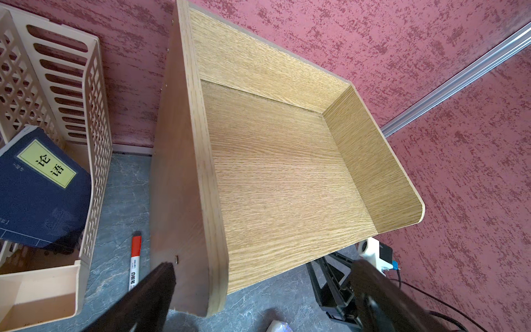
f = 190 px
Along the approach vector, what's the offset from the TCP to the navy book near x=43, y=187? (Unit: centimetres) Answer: About 18.1 centimetres.
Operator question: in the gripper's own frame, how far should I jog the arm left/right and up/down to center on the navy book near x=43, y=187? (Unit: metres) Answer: 0.343 metres left, 0.072 metres down.
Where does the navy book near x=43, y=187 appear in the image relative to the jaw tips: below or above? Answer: Above.
